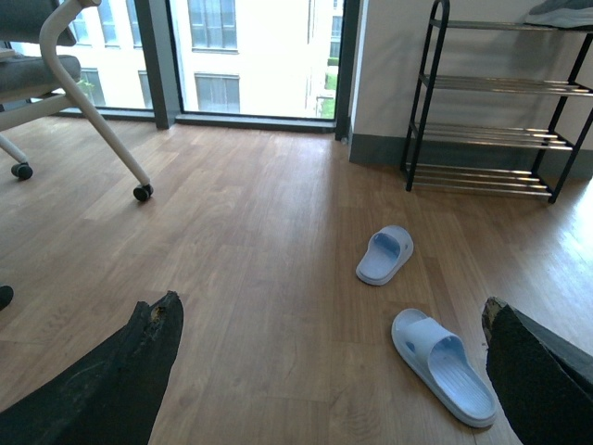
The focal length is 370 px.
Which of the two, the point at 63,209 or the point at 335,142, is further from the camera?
the point at 335,142

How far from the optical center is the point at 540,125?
1.319m

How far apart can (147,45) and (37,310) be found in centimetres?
128.6

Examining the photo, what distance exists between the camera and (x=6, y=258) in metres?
0.869

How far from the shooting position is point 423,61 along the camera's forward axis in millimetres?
1223

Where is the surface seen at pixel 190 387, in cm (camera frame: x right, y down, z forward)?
(-17.9, 26.8, 61.7)

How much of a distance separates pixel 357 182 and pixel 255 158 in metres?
0.416

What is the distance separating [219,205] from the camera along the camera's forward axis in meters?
1.131

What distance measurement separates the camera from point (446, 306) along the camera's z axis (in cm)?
79.9

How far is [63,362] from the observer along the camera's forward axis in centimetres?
64.2

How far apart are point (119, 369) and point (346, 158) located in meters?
1.483

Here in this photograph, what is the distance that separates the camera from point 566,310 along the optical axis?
80.1 cm

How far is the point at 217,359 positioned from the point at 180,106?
153.6cm

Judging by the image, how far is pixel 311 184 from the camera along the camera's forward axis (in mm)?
1293

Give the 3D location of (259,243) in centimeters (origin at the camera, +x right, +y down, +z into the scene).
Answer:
(-9.7, 4.2, 96.8)

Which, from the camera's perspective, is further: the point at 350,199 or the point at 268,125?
the point at 268,125

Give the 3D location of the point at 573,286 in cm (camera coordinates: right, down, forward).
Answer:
(65.8, 14.0, 87.5)

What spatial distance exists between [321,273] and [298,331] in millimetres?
185

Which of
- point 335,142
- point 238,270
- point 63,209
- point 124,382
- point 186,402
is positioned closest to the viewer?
point 124,382

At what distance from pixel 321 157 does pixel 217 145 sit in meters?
0.447

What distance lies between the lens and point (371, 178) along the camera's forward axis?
53.42 inches

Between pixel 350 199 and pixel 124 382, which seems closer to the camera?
pixel 124 382

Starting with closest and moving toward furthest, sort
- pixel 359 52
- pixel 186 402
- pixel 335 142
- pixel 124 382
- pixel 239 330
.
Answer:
pixel 124 382 < pixel 186 402 < pixel 239 330 < pixel 359 52 < pixel 335 142
